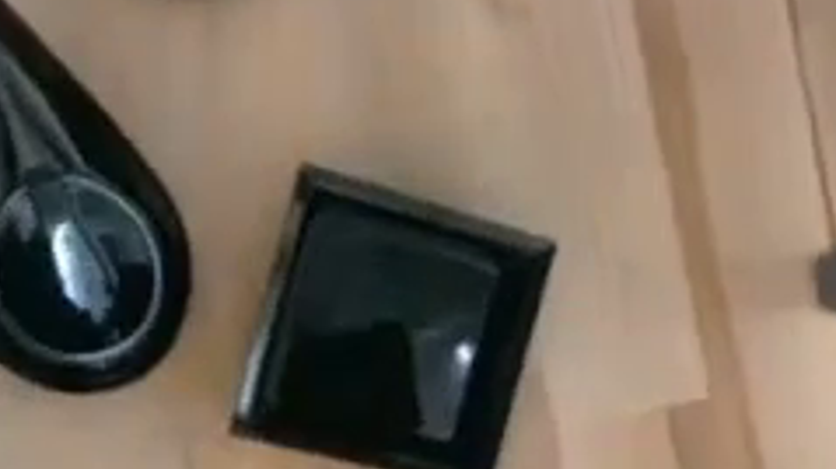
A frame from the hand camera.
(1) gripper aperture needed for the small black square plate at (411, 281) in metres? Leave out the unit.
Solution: 0.061
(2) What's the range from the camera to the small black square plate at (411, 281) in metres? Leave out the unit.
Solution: 0.267
